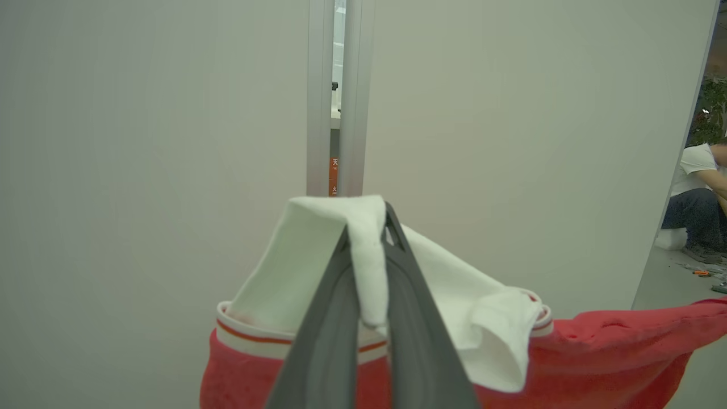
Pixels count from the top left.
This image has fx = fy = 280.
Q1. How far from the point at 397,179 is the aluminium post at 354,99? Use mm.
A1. Roughly 132 millimetres.

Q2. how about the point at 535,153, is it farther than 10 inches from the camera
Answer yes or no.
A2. yes

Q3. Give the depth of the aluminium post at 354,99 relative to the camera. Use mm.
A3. Roughly 379 millimetres.

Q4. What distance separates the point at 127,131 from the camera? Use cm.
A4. About 29.8 centimetres.

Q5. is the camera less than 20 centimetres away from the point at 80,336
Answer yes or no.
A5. no

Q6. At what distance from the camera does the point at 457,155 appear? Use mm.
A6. About 441 millimetres.

